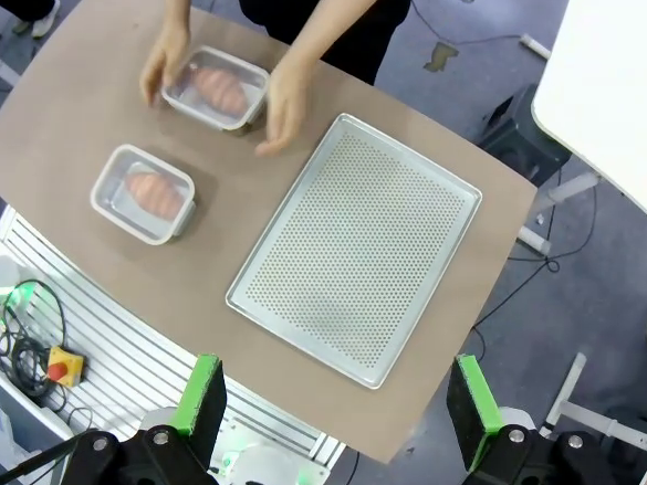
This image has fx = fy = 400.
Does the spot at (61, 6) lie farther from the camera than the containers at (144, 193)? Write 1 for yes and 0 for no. 1
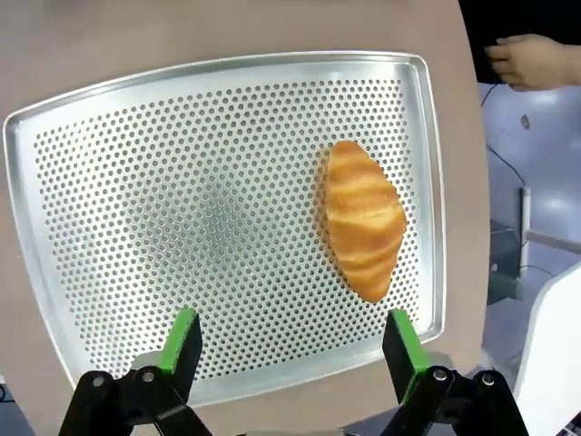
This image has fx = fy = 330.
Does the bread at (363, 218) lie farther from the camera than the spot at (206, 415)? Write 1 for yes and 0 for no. 0
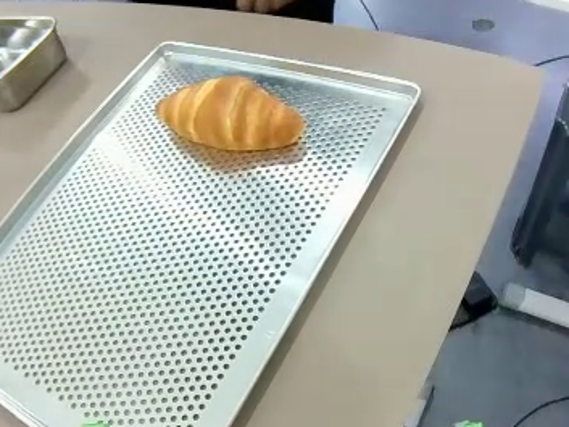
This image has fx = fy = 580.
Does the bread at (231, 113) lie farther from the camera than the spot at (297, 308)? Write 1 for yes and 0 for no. 1
